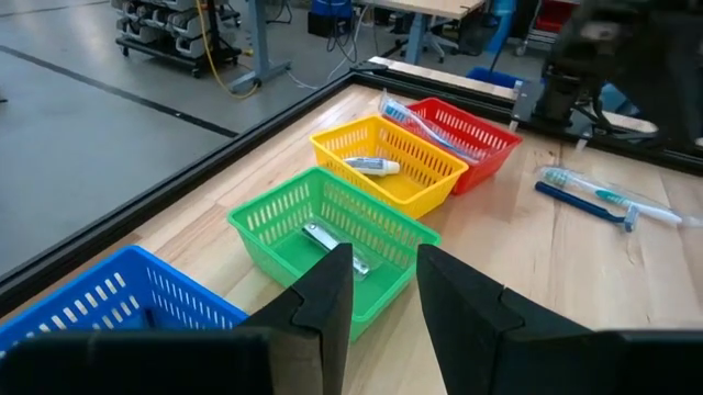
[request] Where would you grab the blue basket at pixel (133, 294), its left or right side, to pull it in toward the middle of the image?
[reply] right
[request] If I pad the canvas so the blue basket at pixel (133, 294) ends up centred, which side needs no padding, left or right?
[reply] right
